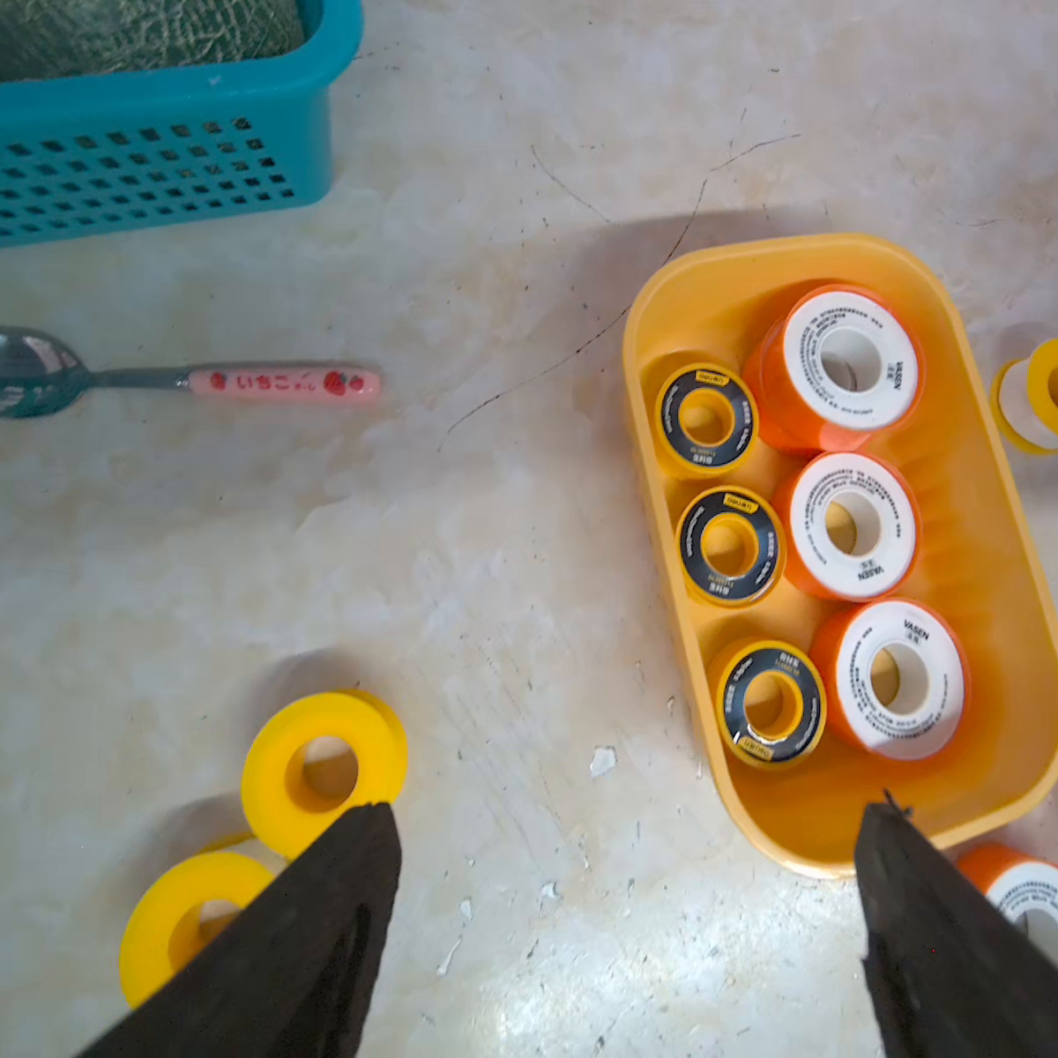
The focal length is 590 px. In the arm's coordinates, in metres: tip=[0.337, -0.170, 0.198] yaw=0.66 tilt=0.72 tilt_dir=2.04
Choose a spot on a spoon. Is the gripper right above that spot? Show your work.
Spoon: at (144, 378)
Spot straight below the gripper: (547, 723)
Offset right in the image ≈ -0.183 m
Offset up in the image ≈ 0.139 m
Image right, in the arm's axes = (cos(yaw), sin(yaw)) = (cos(0.66), sin(0.66)) = (0.790, 0.613)
Image up, in the arm's axes = (-sin(yaw), cos(yaw)) = (-0.613, 0.790)
Move = offset right * image right + offset up * image up = -0.183 * (0.790, 0.613) + 0.139 * (-0.613, 0.790) = (-0.230, -0.002) m
New position = tip + move = (0.337, -0.170) + (-0.230, -0.002) = (0.107, -0.172) m
Length of the move = sqrt((-0.230)^2 + (-0.002)^2) = 0.230 m
Lined up (within 0.02 m)? 0.230 >= 0.02, so no
